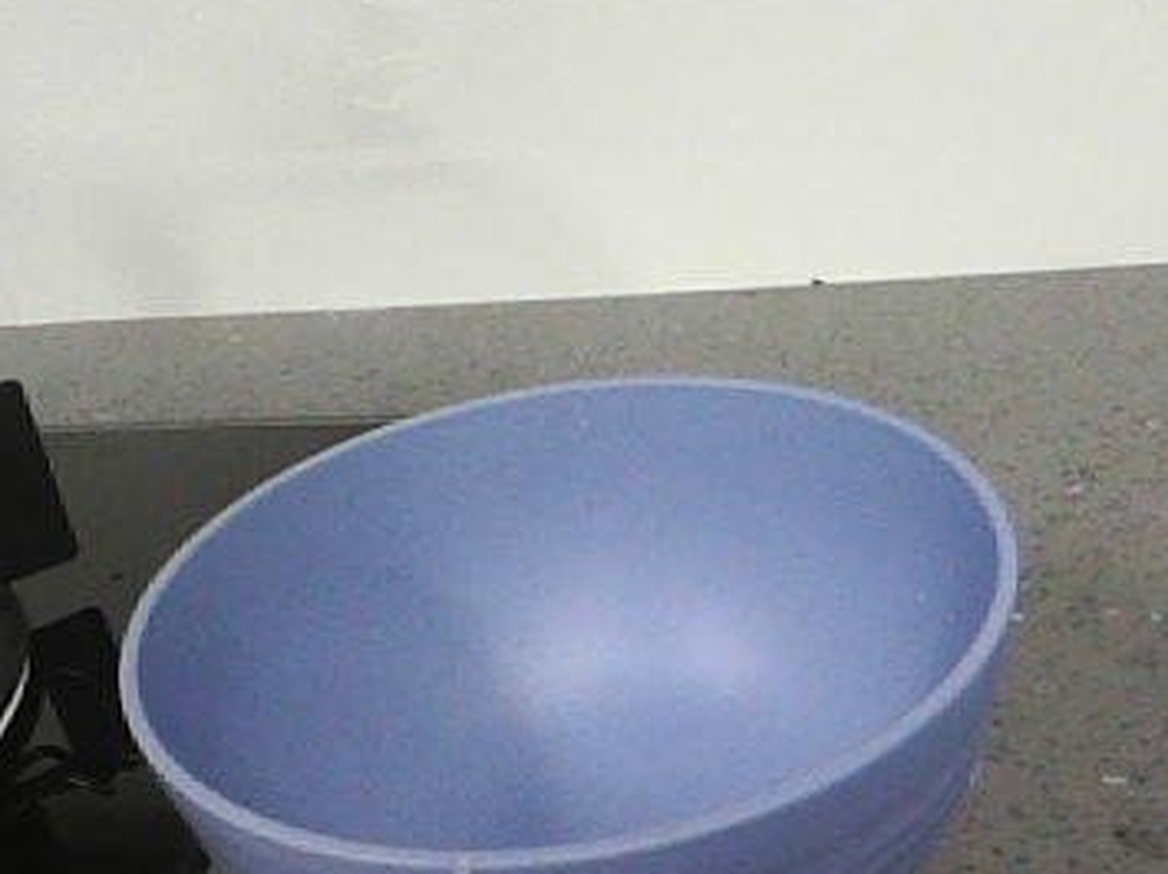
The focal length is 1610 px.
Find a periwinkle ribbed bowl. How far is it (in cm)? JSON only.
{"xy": [562, 677], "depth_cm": 34.4}
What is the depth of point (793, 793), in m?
0.214
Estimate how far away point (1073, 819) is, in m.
0.313
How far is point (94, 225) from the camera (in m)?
0.578
